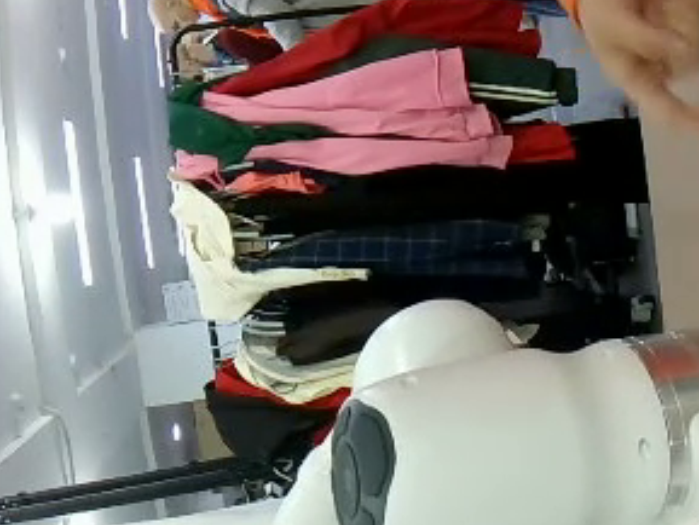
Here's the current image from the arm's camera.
Seen from the camera, the spot at pixel (15, 37) lies at a depth of 4.07 meters.
Seen from the camera, the spot at pixel (666, 47) lies at a depth of 0.54 meters.
The range from the camera to the spot at pixel (148, 448) is 5.25 meters.
From the viewpoint of this photo, the spot at pixel (18, 185) is 3.92 meters away.
